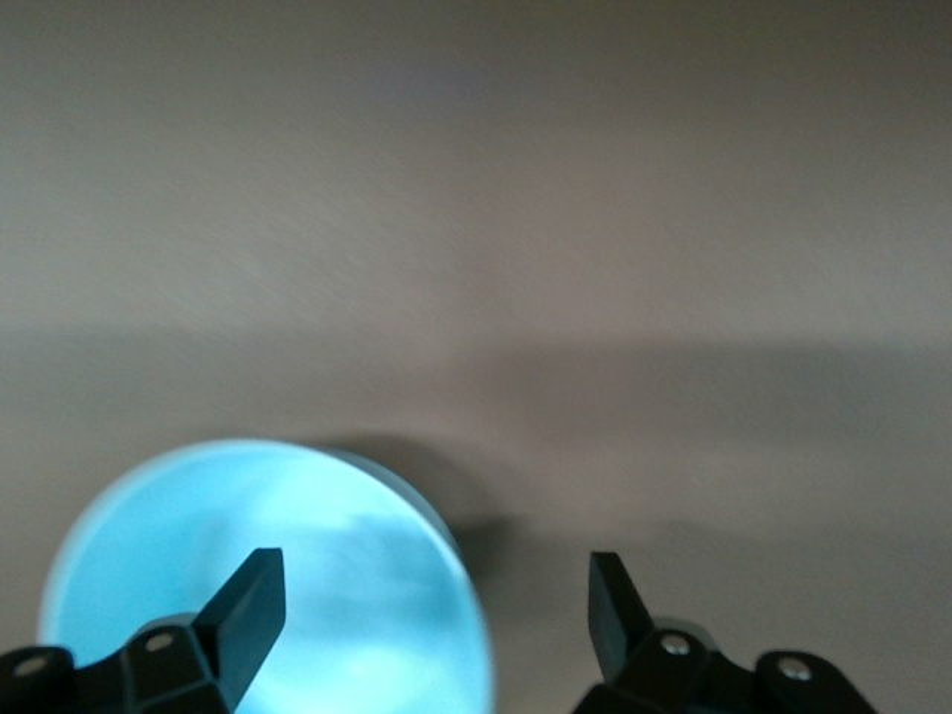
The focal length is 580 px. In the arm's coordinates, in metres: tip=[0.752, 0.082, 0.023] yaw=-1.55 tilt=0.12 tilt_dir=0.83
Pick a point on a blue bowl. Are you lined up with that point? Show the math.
Blue bowl: pixel (384, 635)
Spot straight below the gripper: (444, 561)
Offset right in the image ≈ -0.022 m
Offset up in the image ≈ -0.030 m
Image right, in the arm's axes = (cos(yaw), sin(yaw)) = (cos(-1.55), sin(-1.55)) = (0.021, -1.000)
Image up, in the arm's axes = (-sin(yaw), cos(yaw)) = (1.000, 0.021)
Move = offset right × image right + offset up × image up = -0.022 × (0.021, -1.000) + (-0.030) × (1.000, 0.021) = (-0.030, 0.021) m
Target = tip + move = (0.752, 0.082) + (-0.030, 0.021) = (0.722, 0.103) m
Distance to move = √((-0.030)² + 0.021²) = 0.037 m
Lined up (within 0.02 m)? 0.037 ≥ 0.02, so no
